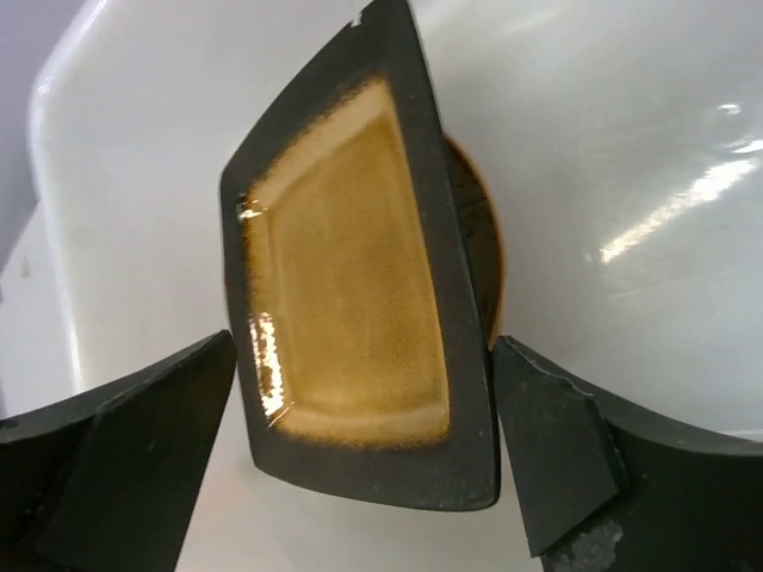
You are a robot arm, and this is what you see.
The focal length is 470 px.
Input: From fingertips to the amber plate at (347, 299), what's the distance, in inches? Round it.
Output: 3
